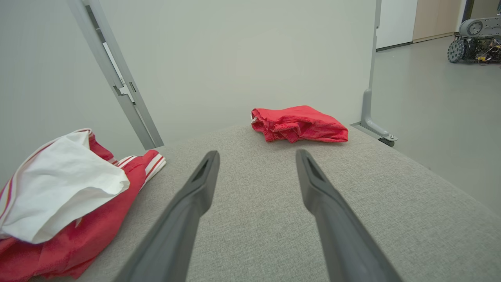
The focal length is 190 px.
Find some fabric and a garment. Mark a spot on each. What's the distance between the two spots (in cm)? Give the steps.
Fabric: at (294, 123), depth ≈ 33.6 cm
Garment: at (61, 257), depth ≈ 18.6 cm
Difference across the image ≈ 30.9 cm
Depth difference = 33.6 - 18.6 = 15.0 cm
Straight-line distance = √(difference across the image² + depth difference²) = √(30.9² + 15.0²) = 34.3 cm
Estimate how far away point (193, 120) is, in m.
0.774
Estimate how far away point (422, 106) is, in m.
1.177
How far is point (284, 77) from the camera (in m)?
0.790
